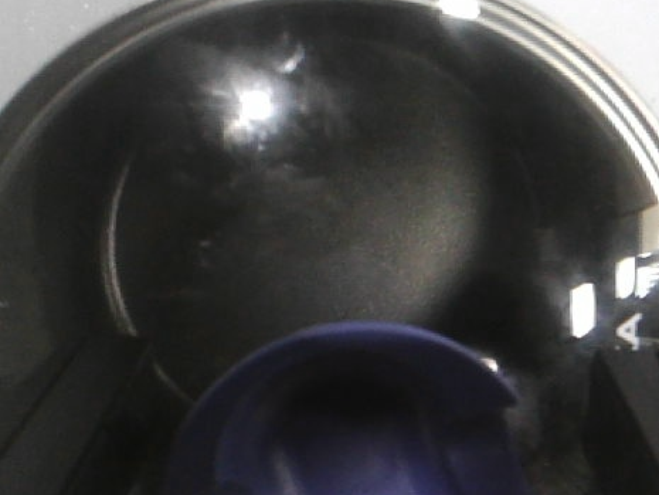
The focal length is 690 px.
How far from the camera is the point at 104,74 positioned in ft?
0.573

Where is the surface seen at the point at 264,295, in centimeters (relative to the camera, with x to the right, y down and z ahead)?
(-2.1, 1.6, 23.1)

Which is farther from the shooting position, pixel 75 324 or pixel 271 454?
pixel 75 324

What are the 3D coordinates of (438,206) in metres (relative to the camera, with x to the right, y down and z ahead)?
(0.036, -0.014, 0.229)

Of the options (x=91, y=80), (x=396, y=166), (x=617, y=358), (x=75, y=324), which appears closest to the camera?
(x=617, y=358)

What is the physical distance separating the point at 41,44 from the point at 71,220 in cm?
6.3

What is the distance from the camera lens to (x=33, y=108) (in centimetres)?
16.7

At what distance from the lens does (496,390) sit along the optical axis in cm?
10.5

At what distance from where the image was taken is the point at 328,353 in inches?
4.36

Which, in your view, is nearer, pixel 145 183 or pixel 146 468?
pixel 146 468

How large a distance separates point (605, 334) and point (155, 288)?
136 mm

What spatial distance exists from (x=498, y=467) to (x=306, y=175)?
123 millimetres

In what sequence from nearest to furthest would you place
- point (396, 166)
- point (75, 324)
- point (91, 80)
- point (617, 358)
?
point (617, 358) → point (91, 80) → point (75, 324) → point (396, 166)

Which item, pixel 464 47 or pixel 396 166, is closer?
pixel 464 47

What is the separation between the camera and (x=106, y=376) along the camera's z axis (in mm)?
98

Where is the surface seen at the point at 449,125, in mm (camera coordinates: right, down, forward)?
(39, -39, 221)

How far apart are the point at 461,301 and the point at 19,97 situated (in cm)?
13.8

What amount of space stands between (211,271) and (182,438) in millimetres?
119

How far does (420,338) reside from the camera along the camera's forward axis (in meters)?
0.104

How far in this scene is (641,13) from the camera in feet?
0.734

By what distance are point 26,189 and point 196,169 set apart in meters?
0.048

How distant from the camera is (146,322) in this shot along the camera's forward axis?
0.225 metres

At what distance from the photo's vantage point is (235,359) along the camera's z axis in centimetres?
23.6
